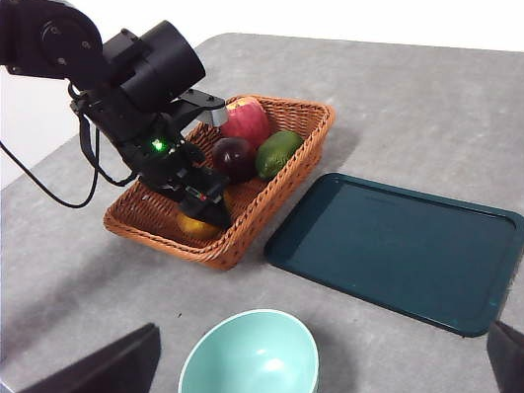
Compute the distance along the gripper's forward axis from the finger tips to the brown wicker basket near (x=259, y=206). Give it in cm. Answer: Approx. 37.1 centimeters
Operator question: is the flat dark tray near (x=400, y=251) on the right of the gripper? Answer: Yes
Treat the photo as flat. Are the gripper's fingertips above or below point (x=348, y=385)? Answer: Above
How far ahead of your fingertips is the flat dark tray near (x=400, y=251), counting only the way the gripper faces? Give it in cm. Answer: Approx. 34.1 centimeters
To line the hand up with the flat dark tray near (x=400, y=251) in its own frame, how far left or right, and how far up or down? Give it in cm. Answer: Right: 8.3 centimeters, down: 12.6 centimeters
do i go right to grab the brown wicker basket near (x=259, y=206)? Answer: No
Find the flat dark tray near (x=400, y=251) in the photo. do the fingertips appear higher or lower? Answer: Lower
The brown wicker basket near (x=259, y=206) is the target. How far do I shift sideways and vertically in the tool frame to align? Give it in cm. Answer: Left: 7.3 centimeters, down: 8.4 centimeters
